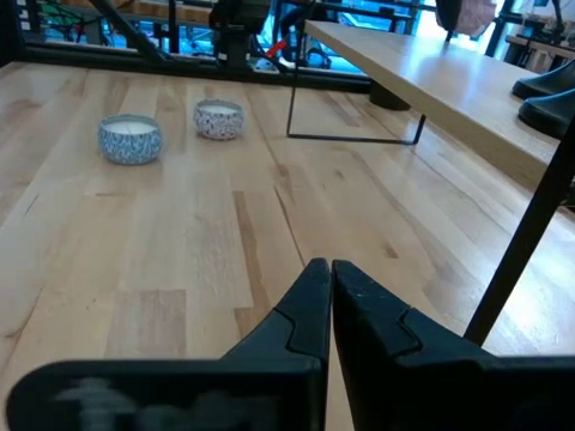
Input: How far does the surface at <151, 236> lie from the point of view of this shot? Tell me briefly.
Output: Looks like 308 mm.
Input: How far back from the lens is the surface at <566, 334>? Tell me briefly.
Output: 274 mm or so.
Input: Distance of the surface at <373, 114> from the lens? Tell me briefly.
Output: Around 677 mm.
Input: What's the range from the camera to the surface at <71, 55>? Tell me briefly.
Output: The depth is 655 mm.
Input: I want the one farther from the camera, the surface at <265, 279> or the surface at <540, 250>. Tell me briefly.
Output: The surface at <540, 250> is further away.
Input: Report the depth value at the surface at <12, 237>. Tell me briefly.
Output: It's roughly 285 mm from the lens.
